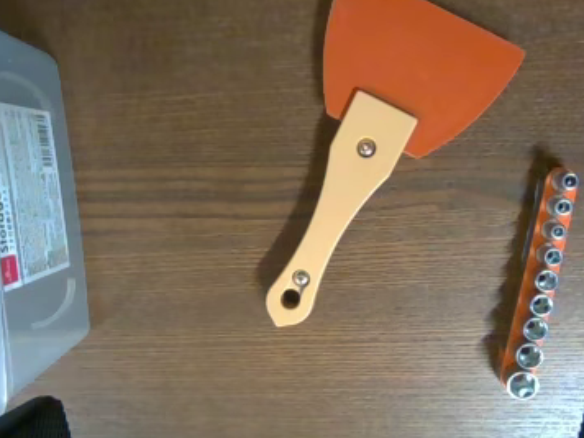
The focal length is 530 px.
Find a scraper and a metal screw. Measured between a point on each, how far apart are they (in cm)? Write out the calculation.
Scraper: pixel (419, 68), depth: about 26.7 cm
Metal screw: pixel (365, 148), depth: about 27.4 cm
Gap in the image plane: about 4.7 cm
Depth gap = 27.4 - 26.7 = 0.7 cm
Distance = sqrt(gap in the image plane^2 + depth gap^2) = sqrt(4.7^2 + 0.7^2) = 4.8 cm
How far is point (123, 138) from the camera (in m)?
0.297
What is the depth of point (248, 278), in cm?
30.1
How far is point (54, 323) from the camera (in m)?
0.264
